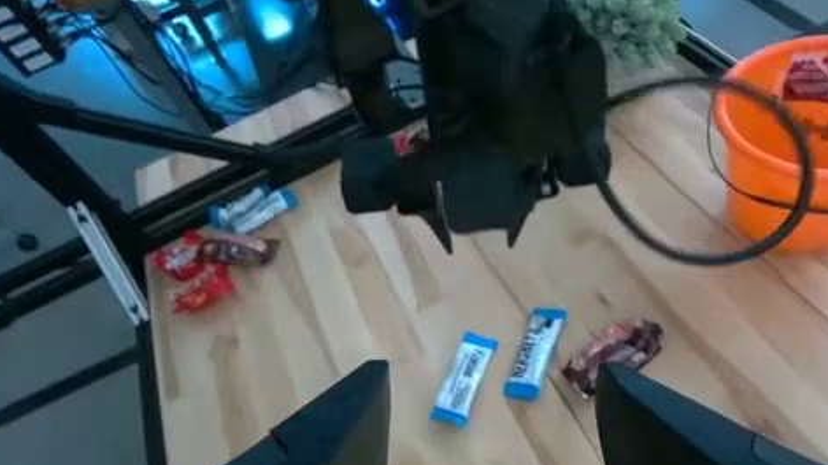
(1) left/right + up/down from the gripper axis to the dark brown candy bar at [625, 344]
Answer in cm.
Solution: 13.8 cm to the right / 15.7 cm down
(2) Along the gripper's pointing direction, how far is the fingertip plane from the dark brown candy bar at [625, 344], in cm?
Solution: about 35.1 cm
